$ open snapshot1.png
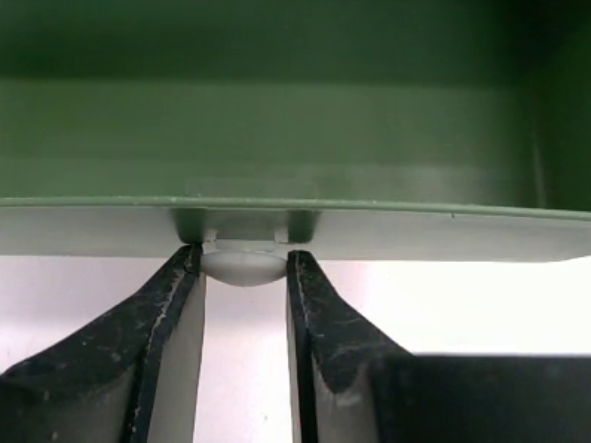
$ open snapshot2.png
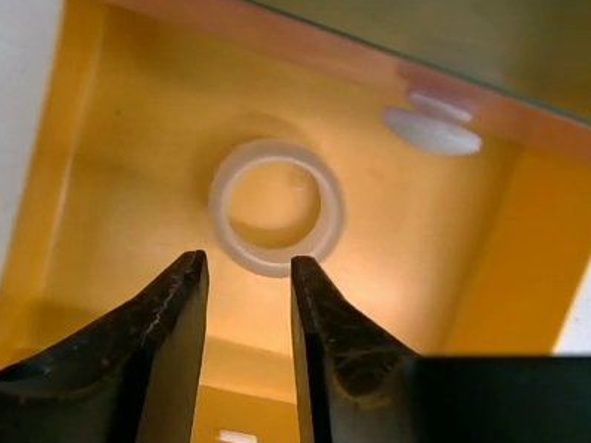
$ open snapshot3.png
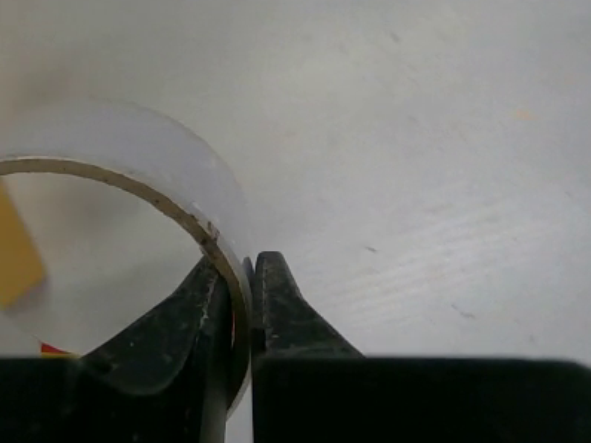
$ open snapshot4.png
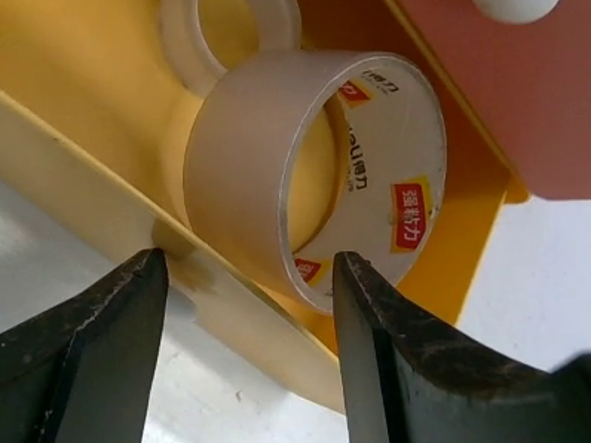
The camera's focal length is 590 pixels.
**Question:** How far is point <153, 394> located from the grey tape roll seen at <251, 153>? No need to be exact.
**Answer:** Roughly 9 centimetres.

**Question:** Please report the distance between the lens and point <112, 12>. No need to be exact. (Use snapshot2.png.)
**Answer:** Roughly 21 centimetres.

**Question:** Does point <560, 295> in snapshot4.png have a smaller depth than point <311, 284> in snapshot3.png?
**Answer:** No.

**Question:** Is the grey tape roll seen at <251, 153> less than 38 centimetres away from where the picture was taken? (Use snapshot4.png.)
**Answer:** Yes.

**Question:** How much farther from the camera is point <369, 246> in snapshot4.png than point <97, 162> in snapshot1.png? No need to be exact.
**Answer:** 5 centimetres.

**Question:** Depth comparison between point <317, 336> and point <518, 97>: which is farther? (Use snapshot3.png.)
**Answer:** Point <518, 97>.

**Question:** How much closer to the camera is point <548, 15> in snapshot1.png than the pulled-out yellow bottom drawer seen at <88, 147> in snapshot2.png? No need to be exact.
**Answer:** 4 centimetres.

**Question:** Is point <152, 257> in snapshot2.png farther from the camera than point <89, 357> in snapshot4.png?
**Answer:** Yes.

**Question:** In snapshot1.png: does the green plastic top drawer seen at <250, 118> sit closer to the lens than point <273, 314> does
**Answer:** Yes.

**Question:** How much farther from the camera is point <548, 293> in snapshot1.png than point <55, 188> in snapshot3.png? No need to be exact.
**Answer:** 6 centimetres.

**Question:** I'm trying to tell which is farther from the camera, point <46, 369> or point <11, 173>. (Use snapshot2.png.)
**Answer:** Point <11, 173>.

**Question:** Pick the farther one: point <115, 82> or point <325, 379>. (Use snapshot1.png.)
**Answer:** Point <115, 82>.

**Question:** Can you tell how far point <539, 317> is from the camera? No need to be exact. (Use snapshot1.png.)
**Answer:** Roughly 33 centimetres.

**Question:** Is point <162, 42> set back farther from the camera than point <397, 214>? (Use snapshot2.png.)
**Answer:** No.

